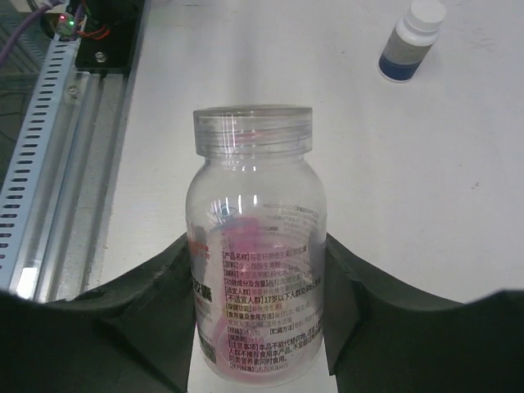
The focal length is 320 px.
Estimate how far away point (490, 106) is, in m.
0.40
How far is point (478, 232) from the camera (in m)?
0.34
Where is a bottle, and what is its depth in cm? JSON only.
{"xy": [255, 202], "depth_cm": 9.5}
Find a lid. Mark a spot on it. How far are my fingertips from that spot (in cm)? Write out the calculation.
Where the fingertips would meet: pixel (260, 236), depth ≈ 14.9 cm
Lid: pixel (246, 130), depth ≈ 9.1 cm
Ahead = object depth - fingertip depth = 9.1 - 14.9 = -5.8 cm
Right of the fingertips ≈ -0.3 cm
Down from the fingertips ≈ -3.7 cm
Total distance = sqrt(ahead^2 + right^2 + down^2) = sqrt((-5.8)^2 + (-0.3)^2 + (-3.7)^2) = 6.9 cm
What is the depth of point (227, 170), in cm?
9.7
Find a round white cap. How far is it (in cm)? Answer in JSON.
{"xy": [426, 14], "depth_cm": 34.1}
